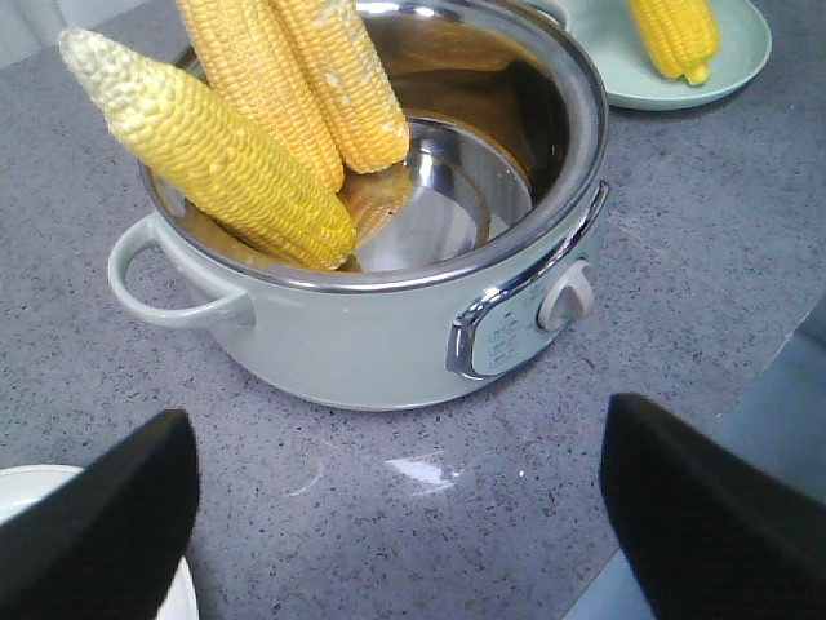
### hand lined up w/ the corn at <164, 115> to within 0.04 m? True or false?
false

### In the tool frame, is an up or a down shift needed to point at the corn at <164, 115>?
up

